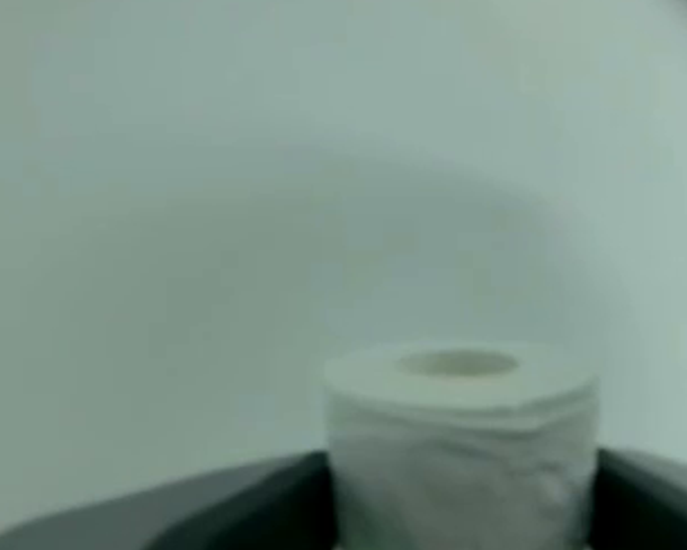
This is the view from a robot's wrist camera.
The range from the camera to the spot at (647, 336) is 0.26 m.
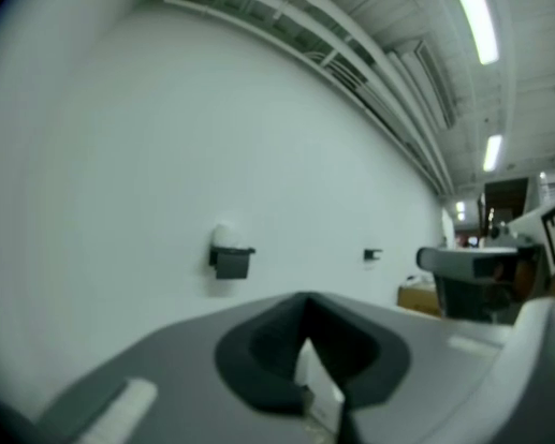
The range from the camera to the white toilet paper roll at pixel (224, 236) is 0.70 m.
